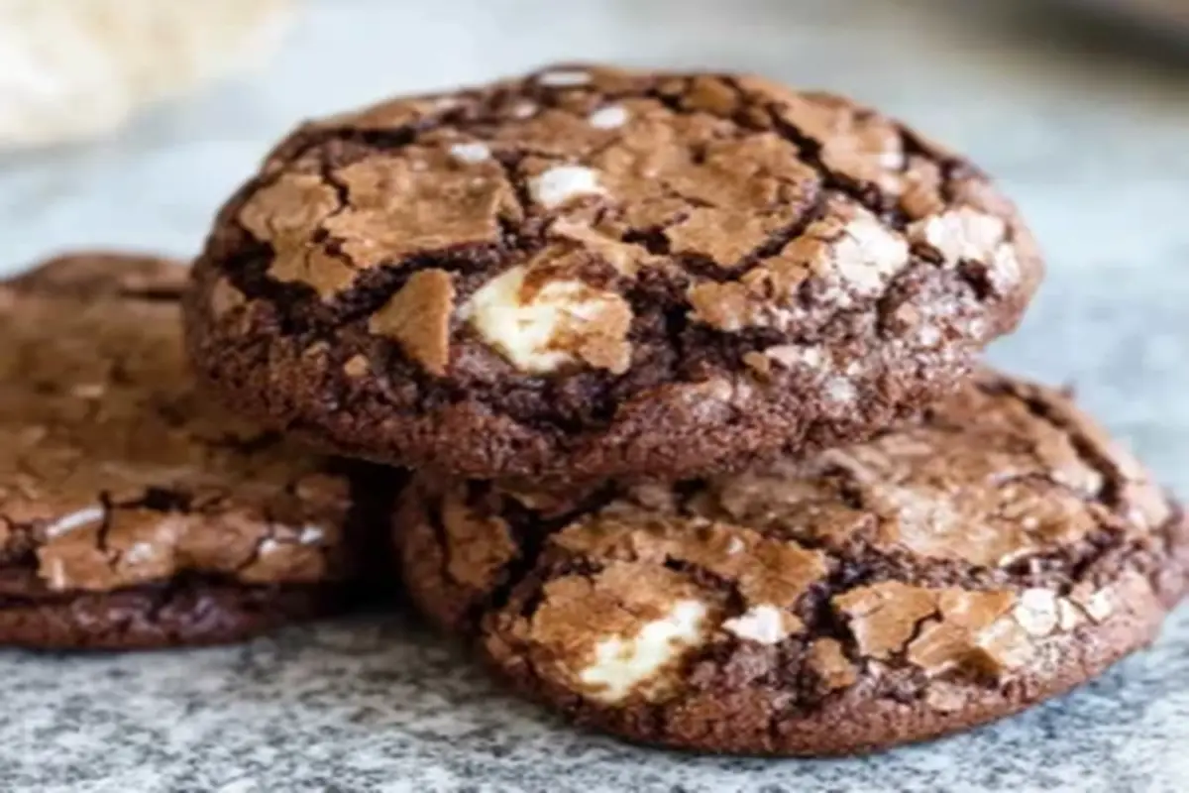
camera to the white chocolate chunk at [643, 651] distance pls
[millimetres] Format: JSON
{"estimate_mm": 266}
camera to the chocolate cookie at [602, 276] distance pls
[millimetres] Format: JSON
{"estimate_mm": 265}
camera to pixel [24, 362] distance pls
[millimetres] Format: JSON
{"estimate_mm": 312}
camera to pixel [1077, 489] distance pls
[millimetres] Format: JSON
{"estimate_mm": 289}
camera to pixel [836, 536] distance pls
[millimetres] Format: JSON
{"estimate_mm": 271}
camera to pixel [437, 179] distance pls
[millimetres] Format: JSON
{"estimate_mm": 283}
